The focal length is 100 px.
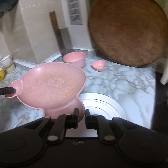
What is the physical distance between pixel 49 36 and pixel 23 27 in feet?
0.47

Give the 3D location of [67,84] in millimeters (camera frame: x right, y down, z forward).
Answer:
(-39, 0, 226)

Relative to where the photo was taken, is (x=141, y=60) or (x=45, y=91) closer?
(x=45, y=91)

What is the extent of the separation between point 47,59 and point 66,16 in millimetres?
264

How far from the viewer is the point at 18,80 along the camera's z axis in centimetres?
22.5

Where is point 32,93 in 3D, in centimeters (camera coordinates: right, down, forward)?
(-12.7, 2.3, 21.4)

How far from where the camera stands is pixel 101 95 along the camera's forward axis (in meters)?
0.29

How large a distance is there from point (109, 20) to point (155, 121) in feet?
1.37

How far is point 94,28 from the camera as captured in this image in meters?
0.40

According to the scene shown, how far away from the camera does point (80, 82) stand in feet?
0.69

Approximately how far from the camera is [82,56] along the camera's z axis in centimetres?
49.1

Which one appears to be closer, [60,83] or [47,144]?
[47,144]

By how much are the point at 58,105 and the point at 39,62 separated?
0.32m

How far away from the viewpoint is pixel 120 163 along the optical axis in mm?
34

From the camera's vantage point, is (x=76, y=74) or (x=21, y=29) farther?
(x=21, y=29)

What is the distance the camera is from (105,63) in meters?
0.49

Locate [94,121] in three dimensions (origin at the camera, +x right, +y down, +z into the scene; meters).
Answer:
(0.012, 0.039, 0.096)

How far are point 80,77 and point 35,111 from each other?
0.738ft

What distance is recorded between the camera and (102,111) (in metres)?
0.27

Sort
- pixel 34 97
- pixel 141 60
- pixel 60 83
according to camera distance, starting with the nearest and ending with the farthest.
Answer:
pixel 34 97
pixel 60 83
pixel 141 60

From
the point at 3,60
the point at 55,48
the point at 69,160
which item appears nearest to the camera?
the point at 69,160

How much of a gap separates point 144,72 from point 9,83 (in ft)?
2.55

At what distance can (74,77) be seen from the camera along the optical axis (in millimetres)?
229
